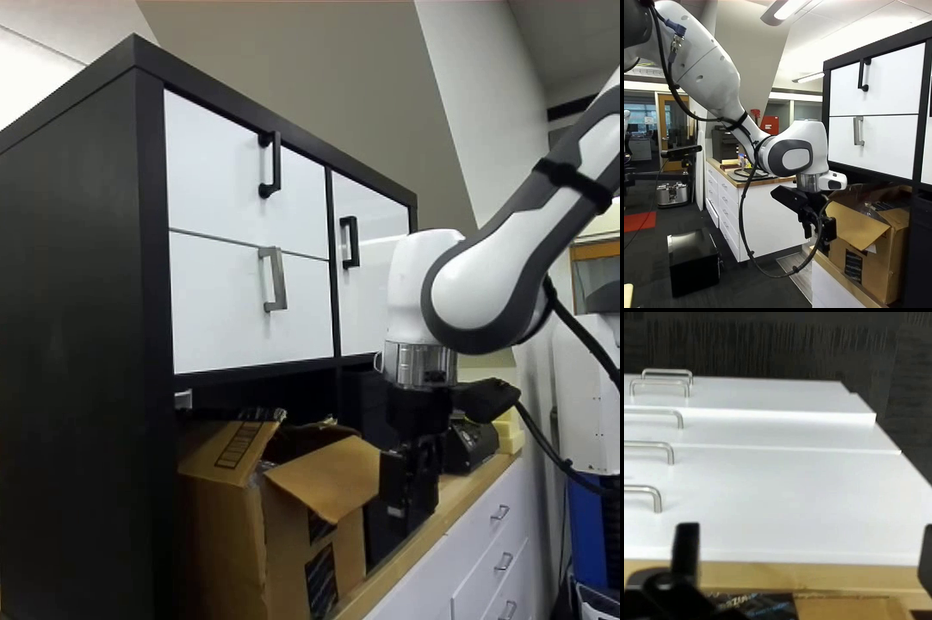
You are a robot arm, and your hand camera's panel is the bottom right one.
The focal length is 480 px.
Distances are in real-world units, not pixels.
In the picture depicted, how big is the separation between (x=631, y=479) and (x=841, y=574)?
29.6 cm

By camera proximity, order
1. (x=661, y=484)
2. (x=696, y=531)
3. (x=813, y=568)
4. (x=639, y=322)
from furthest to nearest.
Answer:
1. (x=639, y=322)
2. (x=661, y=484)
3. (x=813, y=568)
4. (x=696, y=531)

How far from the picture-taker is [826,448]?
0.74 metres

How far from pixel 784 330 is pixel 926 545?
1100mm

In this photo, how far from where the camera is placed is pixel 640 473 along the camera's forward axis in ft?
1.98

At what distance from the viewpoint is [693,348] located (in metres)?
1.20

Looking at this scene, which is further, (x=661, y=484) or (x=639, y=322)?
(x=639, y=322)

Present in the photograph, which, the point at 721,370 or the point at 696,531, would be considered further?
the point at 721,370

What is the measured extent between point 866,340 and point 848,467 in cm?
64.5

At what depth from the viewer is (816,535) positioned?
497mm

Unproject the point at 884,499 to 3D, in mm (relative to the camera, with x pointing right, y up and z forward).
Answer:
(125, -41, 592)

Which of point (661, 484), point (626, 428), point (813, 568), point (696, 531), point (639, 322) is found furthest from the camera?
point (639, 322)

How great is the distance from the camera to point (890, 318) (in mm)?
1223

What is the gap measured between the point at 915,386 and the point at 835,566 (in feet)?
3.15

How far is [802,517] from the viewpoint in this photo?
531 millimetres

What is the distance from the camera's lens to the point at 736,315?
1180 mm

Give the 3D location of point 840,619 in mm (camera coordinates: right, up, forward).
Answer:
(47, -116, 367)

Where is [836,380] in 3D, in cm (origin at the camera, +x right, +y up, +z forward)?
(14.6, 21.5, 127.2)

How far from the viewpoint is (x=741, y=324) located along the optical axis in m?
1.19

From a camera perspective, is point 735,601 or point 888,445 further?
point 888,445

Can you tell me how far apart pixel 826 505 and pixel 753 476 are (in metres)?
0.11

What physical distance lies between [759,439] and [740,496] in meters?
0.20

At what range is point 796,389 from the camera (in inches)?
41.30
